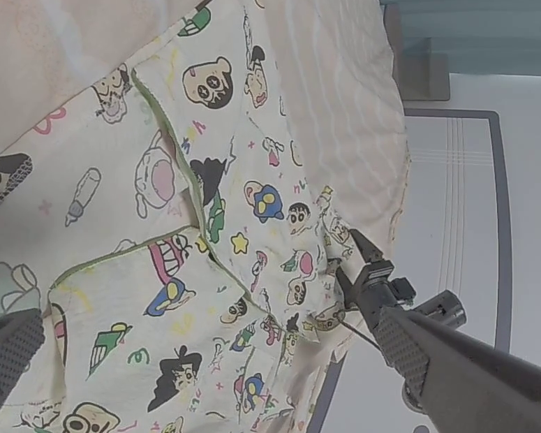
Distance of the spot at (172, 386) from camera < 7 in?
no
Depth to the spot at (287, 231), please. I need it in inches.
18.2
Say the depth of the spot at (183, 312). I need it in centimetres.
30.3
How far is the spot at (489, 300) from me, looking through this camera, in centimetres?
97.1
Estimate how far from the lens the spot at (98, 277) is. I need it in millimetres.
207
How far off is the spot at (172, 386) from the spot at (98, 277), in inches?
5.3
